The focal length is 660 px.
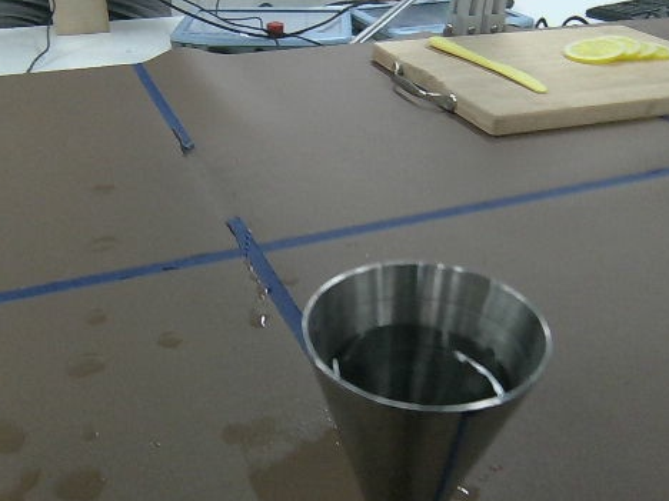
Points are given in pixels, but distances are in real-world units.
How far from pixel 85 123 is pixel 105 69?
0.479 feet

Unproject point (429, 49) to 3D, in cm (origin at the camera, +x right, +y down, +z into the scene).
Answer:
(9.6, -20.3, 68.7)

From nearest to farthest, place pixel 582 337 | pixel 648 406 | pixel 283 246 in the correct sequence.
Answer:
pixel 648 406 < pixel 582 337 < pixel 283 246

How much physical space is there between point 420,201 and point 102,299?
0.210 m

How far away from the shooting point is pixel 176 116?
0.550 m

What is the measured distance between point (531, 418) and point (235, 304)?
0.489ft

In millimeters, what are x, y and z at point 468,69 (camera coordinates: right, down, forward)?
(124, -169, 632)

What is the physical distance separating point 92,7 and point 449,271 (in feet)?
3.912

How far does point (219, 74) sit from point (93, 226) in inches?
12.03

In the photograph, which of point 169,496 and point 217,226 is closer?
point 169,496

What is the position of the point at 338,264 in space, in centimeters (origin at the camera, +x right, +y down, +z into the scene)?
(0.2, 0.8, 36.7)

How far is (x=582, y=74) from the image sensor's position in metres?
0.637

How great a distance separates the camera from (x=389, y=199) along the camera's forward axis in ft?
1.437

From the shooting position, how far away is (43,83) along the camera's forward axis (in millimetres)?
608

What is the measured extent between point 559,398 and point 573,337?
4.6 centimetres

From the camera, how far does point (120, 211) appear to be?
40.8 cm

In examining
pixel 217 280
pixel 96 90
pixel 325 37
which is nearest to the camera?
pixel 217 280

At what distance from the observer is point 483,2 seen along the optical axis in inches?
30.60

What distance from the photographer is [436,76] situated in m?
0.611

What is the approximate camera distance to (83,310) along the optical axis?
0.321 m

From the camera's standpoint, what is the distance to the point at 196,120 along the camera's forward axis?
1.791 ft

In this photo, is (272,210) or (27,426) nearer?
(27,426)

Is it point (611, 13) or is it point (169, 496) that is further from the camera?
point (611, 13)
